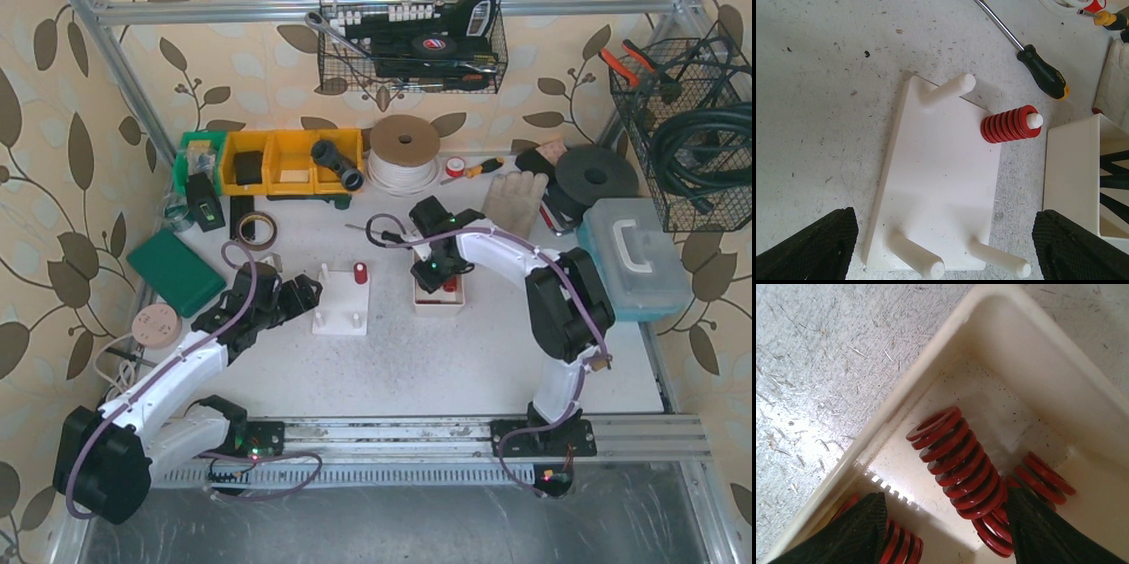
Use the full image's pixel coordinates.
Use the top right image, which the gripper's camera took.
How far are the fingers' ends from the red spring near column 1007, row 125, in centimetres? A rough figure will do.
Around 14 centimetres, I'd say.
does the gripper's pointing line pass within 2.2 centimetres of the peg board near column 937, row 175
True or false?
False.
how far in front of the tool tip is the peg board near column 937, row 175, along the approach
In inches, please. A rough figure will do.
4 inches along the approach axis.
